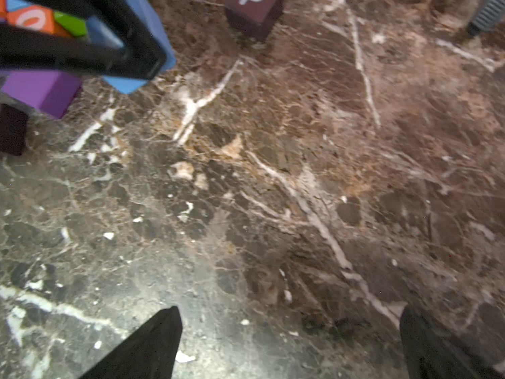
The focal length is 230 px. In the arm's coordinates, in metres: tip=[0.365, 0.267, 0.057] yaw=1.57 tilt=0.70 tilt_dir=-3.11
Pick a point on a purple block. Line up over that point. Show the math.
Purple block: at (41, 89)
Spot straight below the gripper: (289, 299)
Offset right in the picture ~ -0.160 m
Offset up in the picture ~ 0.119 m
Picture right, in the arm's axes = (cos(yaw), sin(yaw)) = (cos(1.57), sin(1.57)) = (0.001, 1.000)
Picture up, in the arm's axes = (-sin(yaw), cos(yaw)) = (-1.000, 0.001)
Move = offset right * picture right + offset up * picture up = -0.160 * (0.001, 1.000) + 0.119 * (-1.000, 0.001) = (-0.119, -0.160) m
New position = tip + move = (0.365, 0.267) + (-0.119, -0.160) = (0.246, 0.107) m
Length of the move = sqrt((-0.119)**2 + (-0.160)**2) = 0.199 m
Lined up before the move (within 0.02 m)? 0.199 >= 0.02, so no
